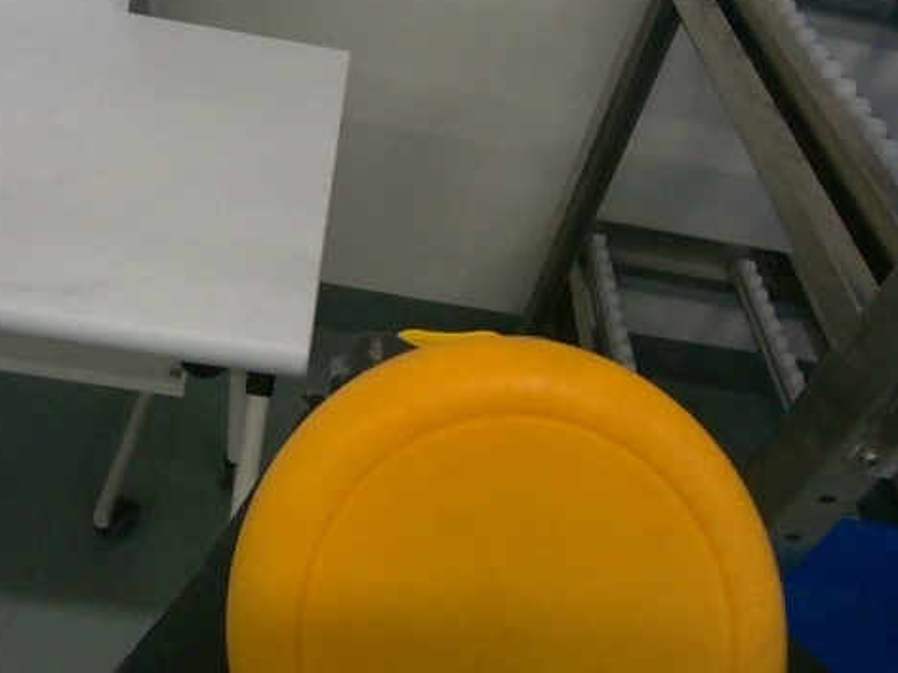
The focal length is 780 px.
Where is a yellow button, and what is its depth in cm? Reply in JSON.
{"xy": [498, 521], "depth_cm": 6.1}
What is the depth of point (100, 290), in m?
0.487
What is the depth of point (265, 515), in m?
0.059
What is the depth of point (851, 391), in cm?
53.4
